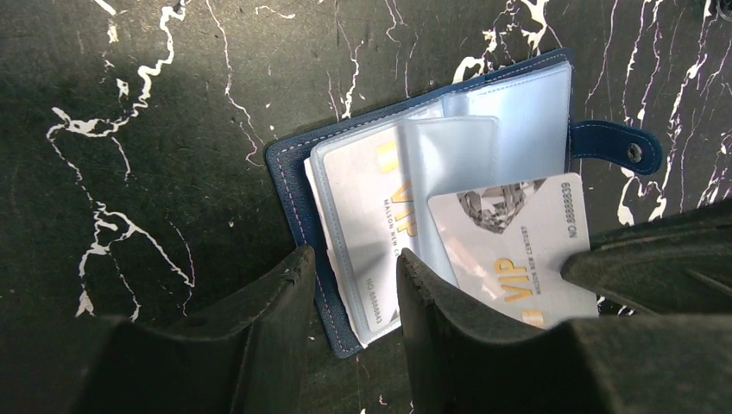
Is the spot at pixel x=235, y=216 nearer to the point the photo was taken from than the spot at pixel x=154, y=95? No.
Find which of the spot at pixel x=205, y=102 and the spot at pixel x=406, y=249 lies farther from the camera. The spot at pixel x=406, y=249.
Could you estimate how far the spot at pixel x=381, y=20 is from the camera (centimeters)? 13.8 cm.
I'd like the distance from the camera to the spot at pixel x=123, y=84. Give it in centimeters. 10.8 cm.
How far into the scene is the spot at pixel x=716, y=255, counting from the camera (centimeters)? 11.6 cm.
